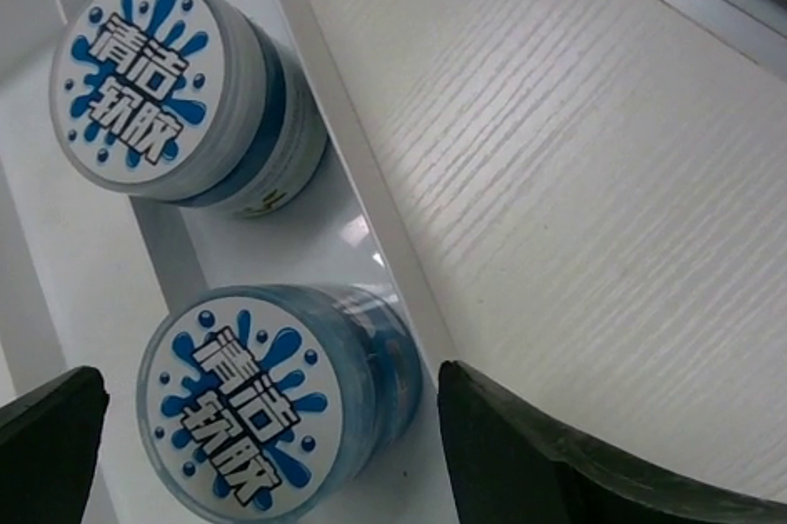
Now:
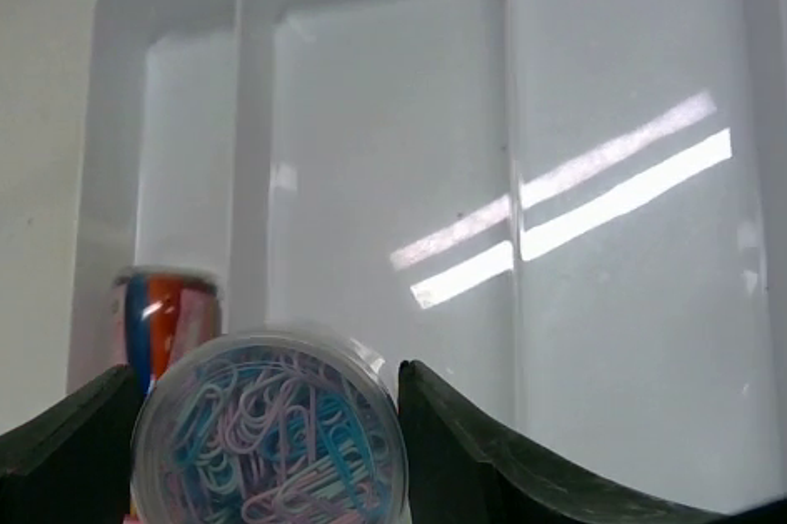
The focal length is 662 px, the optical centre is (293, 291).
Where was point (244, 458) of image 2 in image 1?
moved
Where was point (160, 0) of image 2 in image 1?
out of view
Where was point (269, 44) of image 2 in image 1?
out of view
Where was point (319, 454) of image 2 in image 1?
out of view
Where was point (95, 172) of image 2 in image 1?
out of view
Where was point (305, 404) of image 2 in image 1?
out of view
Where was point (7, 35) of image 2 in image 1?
out of view
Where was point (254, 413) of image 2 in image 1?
out of view
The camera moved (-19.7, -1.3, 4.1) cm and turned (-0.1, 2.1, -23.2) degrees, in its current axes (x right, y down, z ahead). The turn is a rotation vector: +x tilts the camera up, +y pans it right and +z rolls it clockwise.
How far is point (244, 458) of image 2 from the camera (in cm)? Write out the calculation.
Match in image 1: it moved, so can't triangulate
Depth by eye: about 13.9 cm
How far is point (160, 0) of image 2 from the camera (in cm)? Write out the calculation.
Match in image 1: out of view, so can't triangulate
Depth by eye: about 29.5 cm
